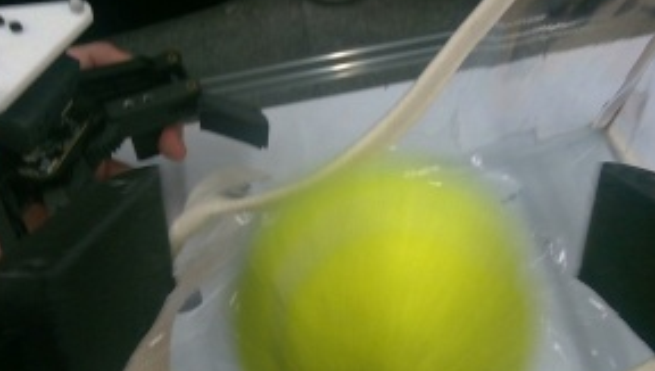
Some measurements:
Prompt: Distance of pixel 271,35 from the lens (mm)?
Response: 1158 mm

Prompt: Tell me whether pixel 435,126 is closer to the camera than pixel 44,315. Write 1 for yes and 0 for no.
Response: 0

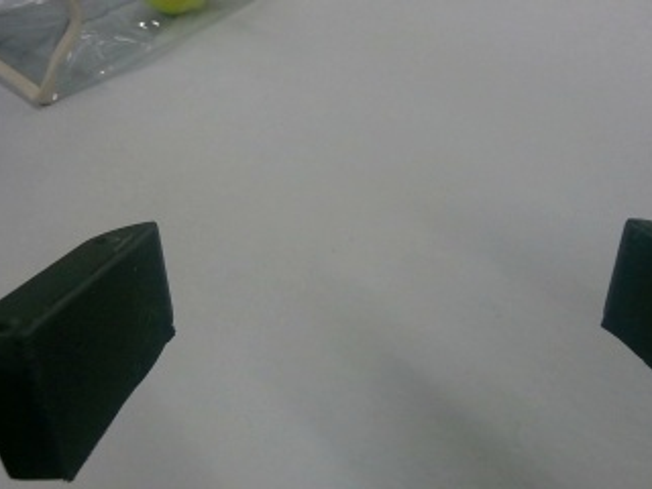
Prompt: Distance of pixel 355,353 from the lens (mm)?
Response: 168 mm

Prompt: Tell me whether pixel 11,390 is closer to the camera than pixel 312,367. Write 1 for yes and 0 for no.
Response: 1

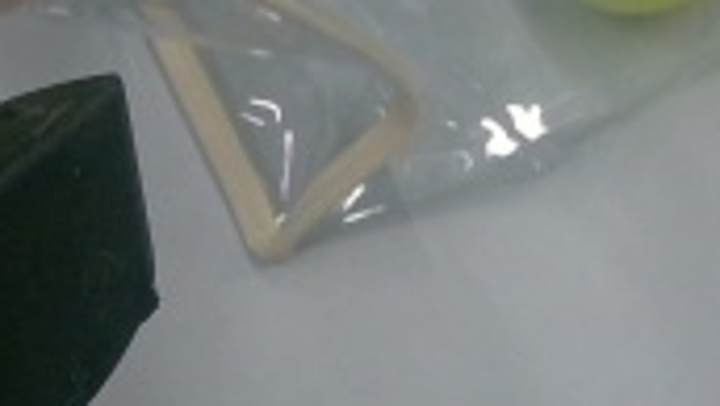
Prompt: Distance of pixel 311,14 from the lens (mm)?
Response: 196 mm

